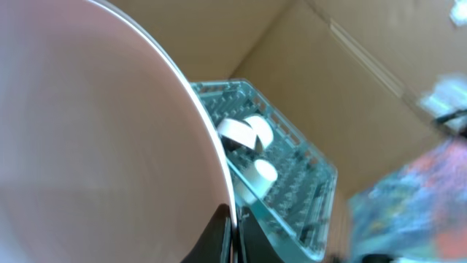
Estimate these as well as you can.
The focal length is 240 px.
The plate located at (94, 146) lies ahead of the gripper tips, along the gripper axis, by 3cm.
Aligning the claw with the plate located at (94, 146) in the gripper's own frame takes 7cm to the left and 2cm up.
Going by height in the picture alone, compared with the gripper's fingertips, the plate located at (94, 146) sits higher.
